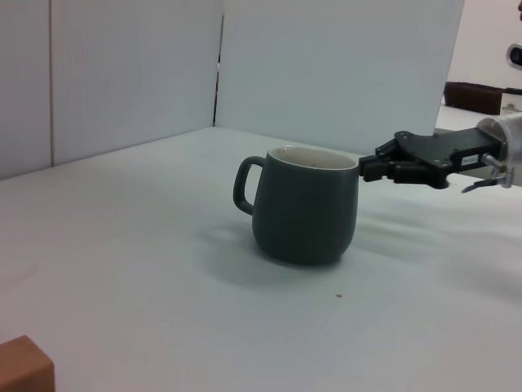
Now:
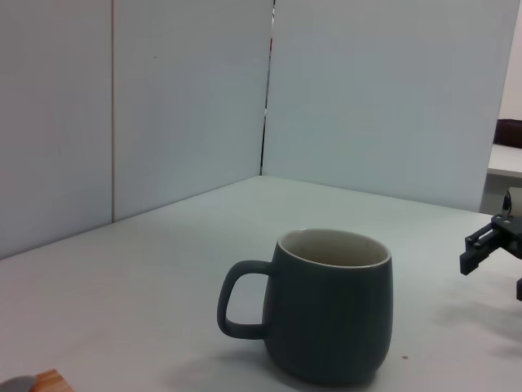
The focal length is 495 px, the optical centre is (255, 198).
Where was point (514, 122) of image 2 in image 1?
[468, 85]
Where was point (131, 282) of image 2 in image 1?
[69, 224]
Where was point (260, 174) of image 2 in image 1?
[213, 125]
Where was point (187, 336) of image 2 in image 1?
[124, 276]
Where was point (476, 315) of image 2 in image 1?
[413, 259]
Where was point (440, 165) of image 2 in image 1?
[390, 120]
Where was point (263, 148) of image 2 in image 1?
[216, 98]
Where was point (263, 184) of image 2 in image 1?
[216, 135]
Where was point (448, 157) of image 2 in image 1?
[398, 112]
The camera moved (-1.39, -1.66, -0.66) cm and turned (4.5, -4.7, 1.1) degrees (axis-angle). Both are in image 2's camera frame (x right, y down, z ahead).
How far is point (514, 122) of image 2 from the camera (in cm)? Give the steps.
Match in image 1: (468, 85)
Lens distortion: small
Corrected for the turn = (468, 85) rotated by (-4.5, 4.7, -1.1) degrees = (512, 117)
Parallax in y = 117 - 122 = -5 px, too small to triangulate
Depth by eye ≈ 177.9 cm
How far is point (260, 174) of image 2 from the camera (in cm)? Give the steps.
Match in image 1: (213, 125)
Lens distortion: small
Corrected for the turn = (213, 125) rotated by (-4.5, 4.7, -1.1) degrees = (253, 165)
Parallax in y = 165 - 174 = -9 px, too small to triangulate
Depth by eye ≈ 96.1 cm
